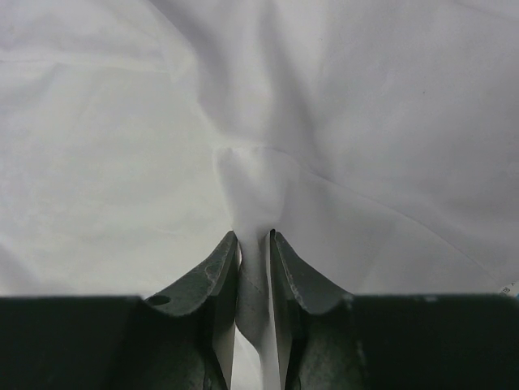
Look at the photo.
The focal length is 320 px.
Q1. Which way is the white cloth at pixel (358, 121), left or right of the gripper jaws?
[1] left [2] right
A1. [2] right

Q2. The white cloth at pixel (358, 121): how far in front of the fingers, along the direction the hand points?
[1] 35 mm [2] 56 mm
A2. [2] 56 mm

